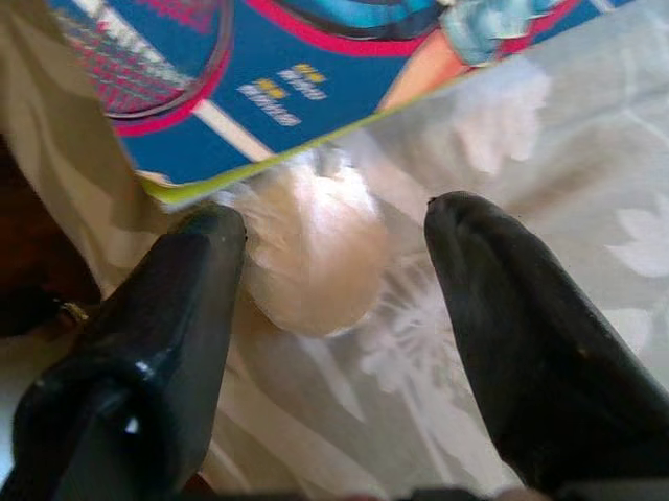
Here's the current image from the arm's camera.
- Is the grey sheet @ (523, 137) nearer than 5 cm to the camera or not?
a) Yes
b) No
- b) No
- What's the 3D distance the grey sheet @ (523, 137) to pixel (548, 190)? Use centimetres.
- 1.8 cm.
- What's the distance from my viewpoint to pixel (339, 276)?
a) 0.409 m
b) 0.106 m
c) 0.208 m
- b) 0.106 m
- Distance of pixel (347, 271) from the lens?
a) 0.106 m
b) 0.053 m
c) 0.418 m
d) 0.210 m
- a) 0.106 m
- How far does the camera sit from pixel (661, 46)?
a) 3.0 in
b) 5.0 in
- b) 5.0 in
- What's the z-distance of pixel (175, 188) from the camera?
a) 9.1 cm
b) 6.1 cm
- a) 9.1 cm
